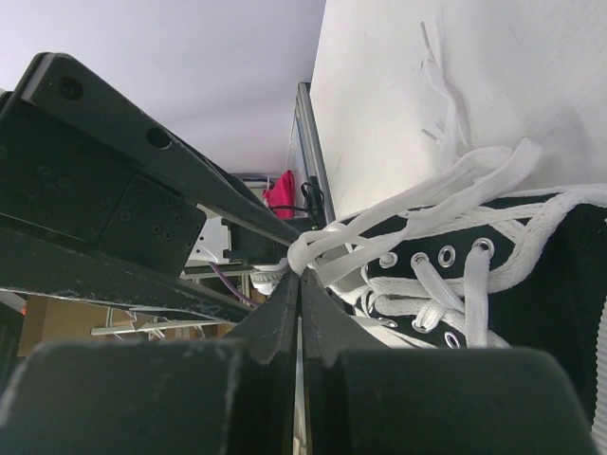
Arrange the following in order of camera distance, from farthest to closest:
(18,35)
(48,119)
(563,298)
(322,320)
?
(18,35) > (48,119) > (563,298) > (322,320)

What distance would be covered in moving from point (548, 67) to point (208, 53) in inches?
23.57

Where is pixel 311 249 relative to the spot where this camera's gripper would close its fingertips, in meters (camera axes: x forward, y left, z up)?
(-0.007, -0.004, 0.011)

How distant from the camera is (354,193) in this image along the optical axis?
16.97 inches

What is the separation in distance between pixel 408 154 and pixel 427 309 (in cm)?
17.3

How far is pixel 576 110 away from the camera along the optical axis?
14.8cm

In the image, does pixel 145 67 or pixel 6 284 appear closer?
pixel 6 284

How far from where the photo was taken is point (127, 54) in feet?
2.020

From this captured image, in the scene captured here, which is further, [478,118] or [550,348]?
[478,118]

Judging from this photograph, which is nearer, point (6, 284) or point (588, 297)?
point (588, 297)

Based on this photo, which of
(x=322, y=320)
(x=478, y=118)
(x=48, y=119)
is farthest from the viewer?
(x=478, y=118)

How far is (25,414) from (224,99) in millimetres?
763

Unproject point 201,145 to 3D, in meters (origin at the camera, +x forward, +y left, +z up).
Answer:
(0.831, 0.232, 0.196)

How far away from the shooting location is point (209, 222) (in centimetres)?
51.7

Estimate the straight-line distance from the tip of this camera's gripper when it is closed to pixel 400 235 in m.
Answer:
0.044

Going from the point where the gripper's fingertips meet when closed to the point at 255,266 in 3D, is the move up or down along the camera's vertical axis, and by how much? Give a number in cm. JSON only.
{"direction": "down", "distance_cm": 3.4}

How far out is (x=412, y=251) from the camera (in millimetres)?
159

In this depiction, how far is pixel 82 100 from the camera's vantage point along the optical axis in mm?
133

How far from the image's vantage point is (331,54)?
0.502m

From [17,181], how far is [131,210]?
44 millimetres

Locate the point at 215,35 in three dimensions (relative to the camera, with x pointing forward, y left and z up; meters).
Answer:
(0.611, 0.148, 0.328)

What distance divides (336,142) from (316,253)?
15.01 inches

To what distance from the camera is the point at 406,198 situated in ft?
0.483

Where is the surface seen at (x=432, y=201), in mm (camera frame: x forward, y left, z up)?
(152, -52, 13)

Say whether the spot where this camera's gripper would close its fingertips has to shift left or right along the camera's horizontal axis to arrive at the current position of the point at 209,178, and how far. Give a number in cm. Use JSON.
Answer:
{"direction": "left", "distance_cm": 3.7}

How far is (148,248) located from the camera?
17.8 cm

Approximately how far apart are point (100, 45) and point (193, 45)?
14.7 cm
